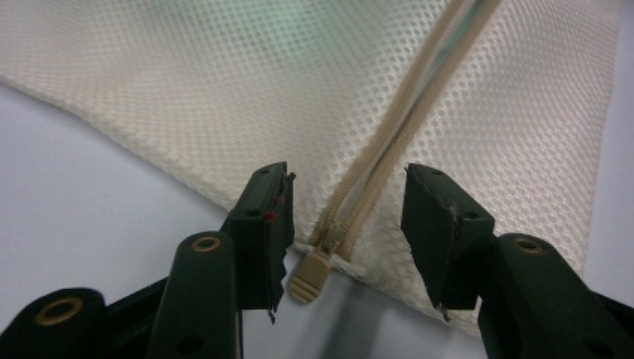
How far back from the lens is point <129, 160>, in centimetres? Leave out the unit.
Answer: 14
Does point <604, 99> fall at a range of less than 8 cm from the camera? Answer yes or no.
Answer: No
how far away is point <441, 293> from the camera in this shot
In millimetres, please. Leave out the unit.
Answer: 76
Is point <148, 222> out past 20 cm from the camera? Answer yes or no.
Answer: No
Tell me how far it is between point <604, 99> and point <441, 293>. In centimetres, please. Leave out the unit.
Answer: 15
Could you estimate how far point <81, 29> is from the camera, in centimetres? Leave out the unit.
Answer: 17
